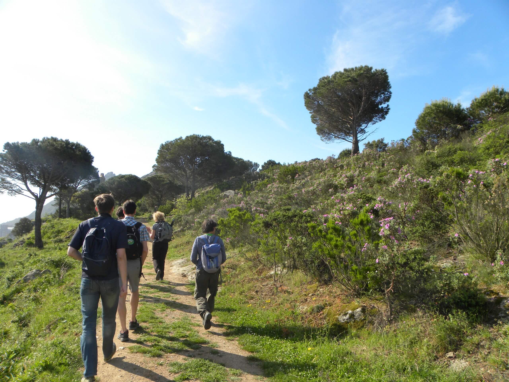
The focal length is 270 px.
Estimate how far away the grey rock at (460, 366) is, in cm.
265.6
